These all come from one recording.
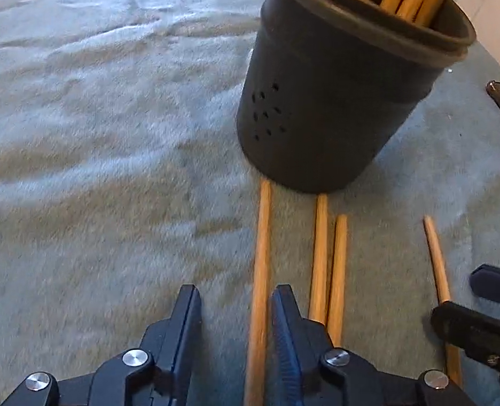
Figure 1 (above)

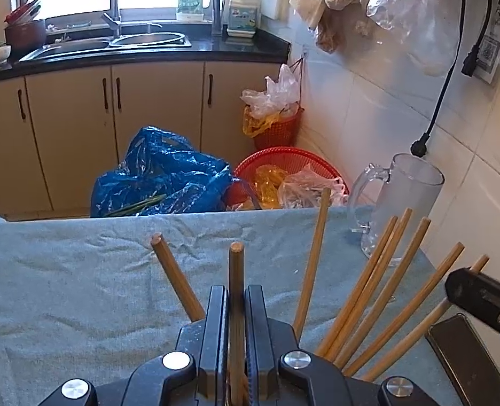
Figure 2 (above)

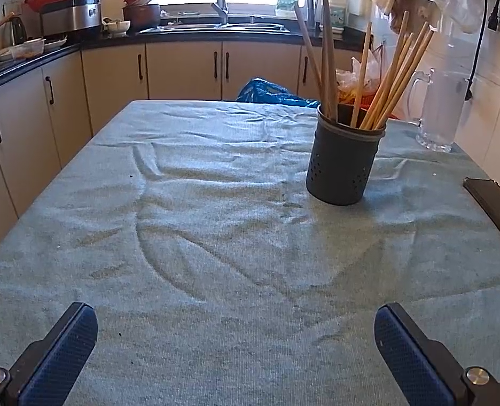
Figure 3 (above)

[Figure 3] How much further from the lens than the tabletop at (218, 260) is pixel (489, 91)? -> 310mm
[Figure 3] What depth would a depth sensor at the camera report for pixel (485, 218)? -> 381mm
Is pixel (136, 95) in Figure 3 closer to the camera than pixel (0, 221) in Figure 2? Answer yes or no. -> no
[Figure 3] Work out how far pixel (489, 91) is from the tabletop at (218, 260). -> 756mm
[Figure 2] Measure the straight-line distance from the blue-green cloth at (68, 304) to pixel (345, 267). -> 366mm
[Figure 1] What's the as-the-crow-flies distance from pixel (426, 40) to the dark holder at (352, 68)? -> 26mm
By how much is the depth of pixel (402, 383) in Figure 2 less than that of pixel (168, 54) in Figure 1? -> 130mm
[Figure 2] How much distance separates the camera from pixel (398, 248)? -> 443mm
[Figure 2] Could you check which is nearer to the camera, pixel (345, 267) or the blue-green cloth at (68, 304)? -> the blue-green cloth at (68, 304)
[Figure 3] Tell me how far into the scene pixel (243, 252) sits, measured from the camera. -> 305mm
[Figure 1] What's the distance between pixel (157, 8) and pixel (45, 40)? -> 93mm
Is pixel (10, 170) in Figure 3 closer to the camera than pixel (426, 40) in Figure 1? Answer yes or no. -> no
